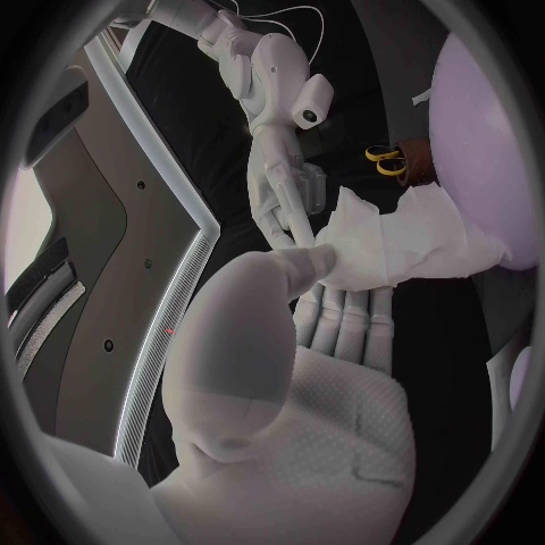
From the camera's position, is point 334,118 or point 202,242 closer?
point 334,118

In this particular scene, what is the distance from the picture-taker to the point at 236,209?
1.462 metres

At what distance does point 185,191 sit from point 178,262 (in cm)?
57.2

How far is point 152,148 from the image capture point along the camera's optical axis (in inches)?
39.29

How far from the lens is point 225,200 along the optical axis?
4.698 feet

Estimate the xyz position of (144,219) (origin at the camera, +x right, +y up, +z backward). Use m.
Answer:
(-1.087, 0.364, -1.002)

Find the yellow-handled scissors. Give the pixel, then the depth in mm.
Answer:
(385, 162), 243 mm

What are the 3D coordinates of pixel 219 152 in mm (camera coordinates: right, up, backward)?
(-458, 815, -1105)

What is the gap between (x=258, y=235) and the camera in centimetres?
119.9

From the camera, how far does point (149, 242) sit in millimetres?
1037

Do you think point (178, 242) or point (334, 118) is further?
point (178, 242)

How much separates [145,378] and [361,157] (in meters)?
2.180

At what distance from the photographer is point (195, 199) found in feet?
4.551

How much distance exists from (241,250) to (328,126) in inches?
39.59

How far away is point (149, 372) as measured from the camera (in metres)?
0.944

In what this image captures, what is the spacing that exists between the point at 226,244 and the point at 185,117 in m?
1.023

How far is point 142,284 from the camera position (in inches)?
38.71

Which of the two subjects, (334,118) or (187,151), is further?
(187,151)
